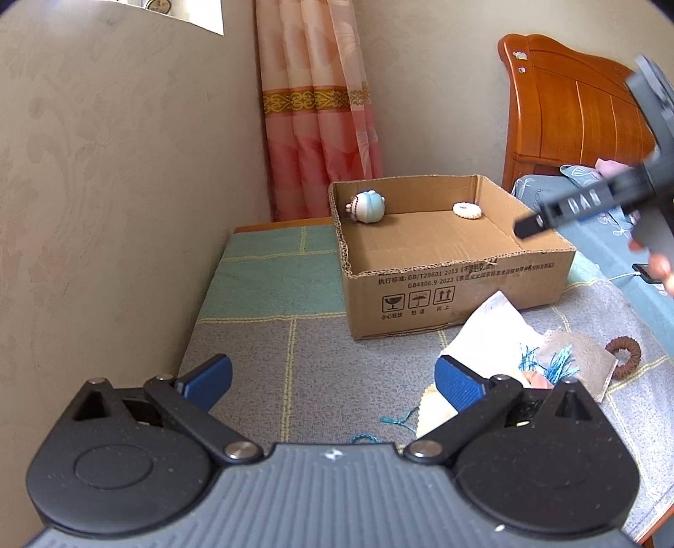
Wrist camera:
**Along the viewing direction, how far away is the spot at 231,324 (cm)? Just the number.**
32.6

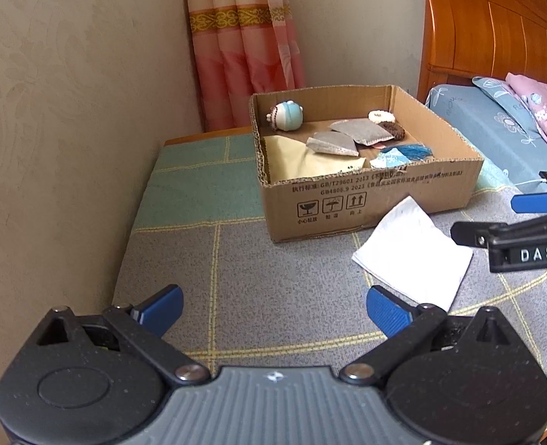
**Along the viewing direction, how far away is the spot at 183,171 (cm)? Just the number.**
40.7

